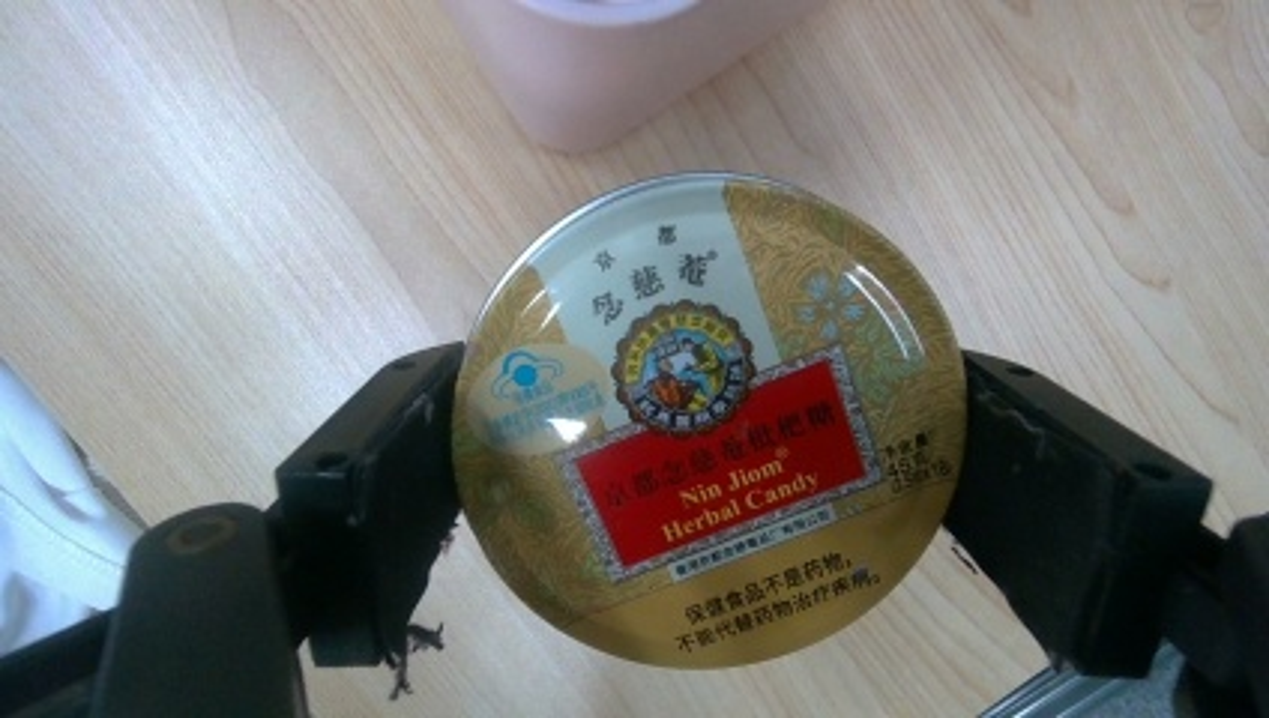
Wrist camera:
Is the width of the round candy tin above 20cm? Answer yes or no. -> No.
